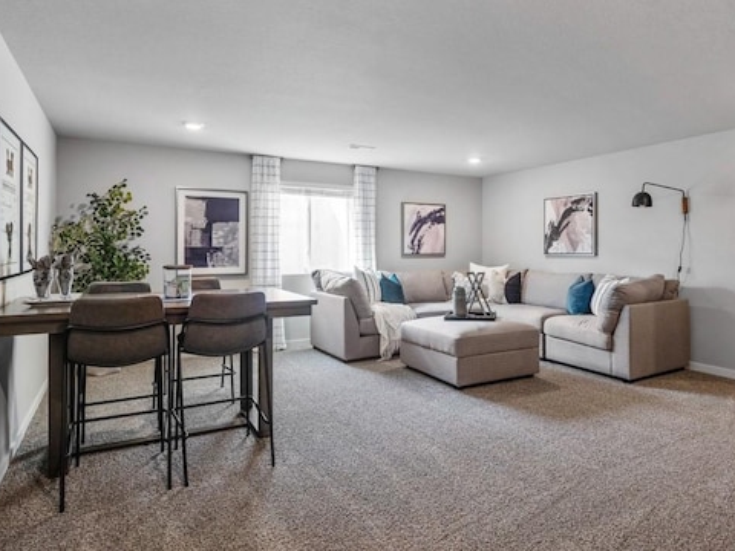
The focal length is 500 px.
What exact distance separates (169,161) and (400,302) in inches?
117

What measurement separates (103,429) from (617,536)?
2.97 metres

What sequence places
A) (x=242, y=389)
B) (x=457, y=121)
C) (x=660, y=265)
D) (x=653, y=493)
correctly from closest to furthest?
(x=653, y=493), (x=242, y=389), (x=457, y=121), (x=660, y=265)

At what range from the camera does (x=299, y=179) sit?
19.4 feet

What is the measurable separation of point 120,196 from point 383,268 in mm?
3258

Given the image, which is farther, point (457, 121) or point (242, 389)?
point (457, 121)

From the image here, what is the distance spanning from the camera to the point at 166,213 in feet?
17.2

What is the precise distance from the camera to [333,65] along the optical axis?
9.55 ft

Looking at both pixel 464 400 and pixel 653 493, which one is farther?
pixel 464 400

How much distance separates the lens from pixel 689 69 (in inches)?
116

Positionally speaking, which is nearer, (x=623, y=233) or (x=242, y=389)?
(x=242, y=389)

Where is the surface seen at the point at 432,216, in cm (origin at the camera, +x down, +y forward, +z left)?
(-82, 691, -90)

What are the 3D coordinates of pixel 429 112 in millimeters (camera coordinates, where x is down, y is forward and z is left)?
(-1275, 3904, -486)

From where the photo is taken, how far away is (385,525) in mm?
2091

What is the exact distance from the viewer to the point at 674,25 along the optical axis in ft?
7.83

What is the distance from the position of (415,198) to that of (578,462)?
462 centimetres

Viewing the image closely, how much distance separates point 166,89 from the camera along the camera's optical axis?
338 centimetres

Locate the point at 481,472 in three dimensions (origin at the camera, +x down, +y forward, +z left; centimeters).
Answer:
(102, 258, -59)

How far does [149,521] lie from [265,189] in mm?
4007

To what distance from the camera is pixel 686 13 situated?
7.43ft

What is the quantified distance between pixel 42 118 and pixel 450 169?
4.46 meters

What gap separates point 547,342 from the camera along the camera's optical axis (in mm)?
5073

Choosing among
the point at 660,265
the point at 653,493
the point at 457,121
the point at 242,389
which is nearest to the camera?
the point at 653,493
